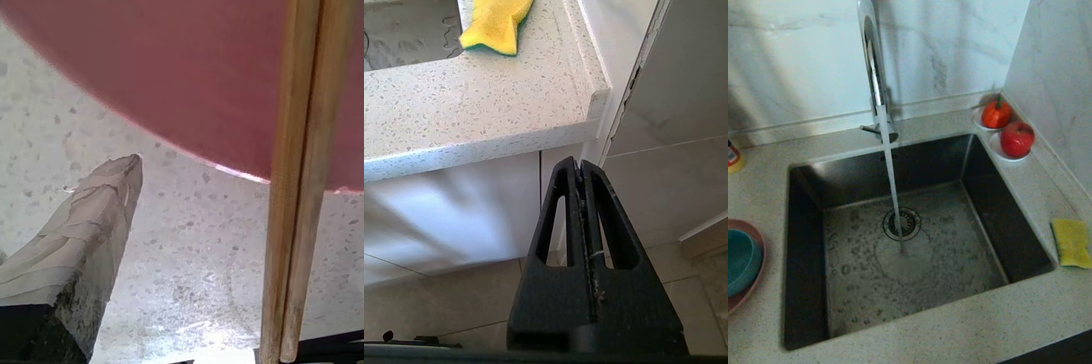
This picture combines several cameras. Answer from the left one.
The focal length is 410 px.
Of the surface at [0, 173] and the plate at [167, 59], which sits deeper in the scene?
The surface at [0, 173]
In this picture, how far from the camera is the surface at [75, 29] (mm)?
99 mm
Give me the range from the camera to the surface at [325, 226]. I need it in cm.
16.6 cm
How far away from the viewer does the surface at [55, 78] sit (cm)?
12.4 cm
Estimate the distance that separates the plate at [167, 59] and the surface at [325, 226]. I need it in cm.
10.0 cm
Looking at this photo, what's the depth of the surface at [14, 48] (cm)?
11.9 cm
